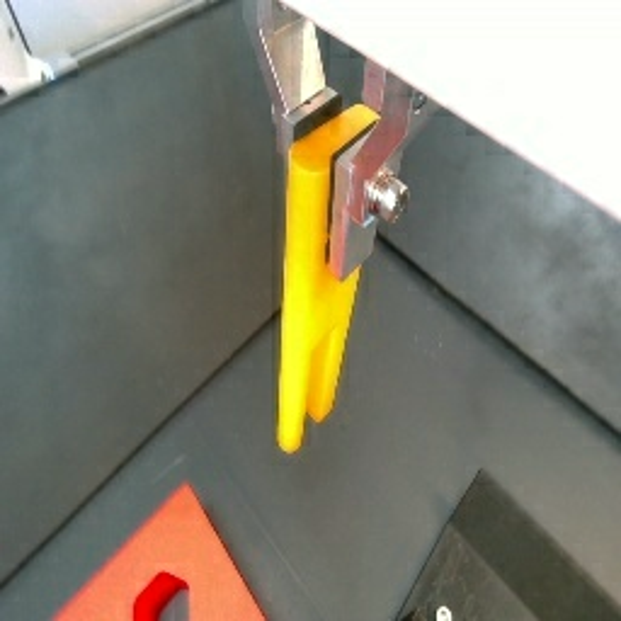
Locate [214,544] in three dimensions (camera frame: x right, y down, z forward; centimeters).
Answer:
(-5.6, 11.0, 23.9)

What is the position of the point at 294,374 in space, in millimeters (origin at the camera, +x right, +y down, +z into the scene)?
(-4, 23, 192)

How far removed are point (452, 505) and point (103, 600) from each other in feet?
0.82

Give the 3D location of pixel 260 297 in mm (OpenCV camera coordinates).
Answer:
(-41, -11, 369)

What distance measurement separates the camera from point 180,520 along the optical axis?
0.808 ft

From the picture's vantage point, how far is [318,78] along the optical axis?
0.415 feet

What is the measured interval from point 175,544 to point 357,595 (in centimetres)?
13.1

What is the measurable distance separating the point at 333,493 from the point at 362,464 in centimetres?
3.1

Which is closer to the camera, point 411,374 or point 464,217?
point 411,374

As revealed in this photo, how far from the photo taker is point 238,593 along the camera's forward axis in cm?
22.7

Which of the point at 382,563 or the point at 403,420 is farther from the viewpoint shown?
the point at 403,420

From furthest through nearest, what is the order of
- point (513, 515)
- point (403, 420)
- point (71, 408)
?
point (403, 420), point (71, 408), point (513, 515)

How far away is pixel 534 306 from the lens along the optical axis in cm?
35.0

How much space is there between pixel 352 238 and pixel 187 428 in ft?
0.81

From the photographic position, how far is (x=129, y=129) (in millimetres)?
302

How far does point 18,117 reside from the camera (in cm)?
26.6

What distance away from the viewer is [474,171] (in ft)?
1.24

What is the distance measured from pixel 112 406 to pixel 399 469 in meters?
0.23

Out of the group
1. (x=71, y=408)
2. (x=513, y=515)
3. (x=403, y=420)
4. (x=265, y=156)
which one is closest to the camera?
(x=513, y=515)

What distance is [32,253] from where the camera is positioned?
271 millimetres

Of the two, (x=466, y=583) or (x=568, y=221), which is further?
(x=568, y=221)

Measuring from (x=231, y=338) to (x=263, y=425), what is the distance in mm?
69

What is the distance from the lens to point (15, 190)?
0.870 feet
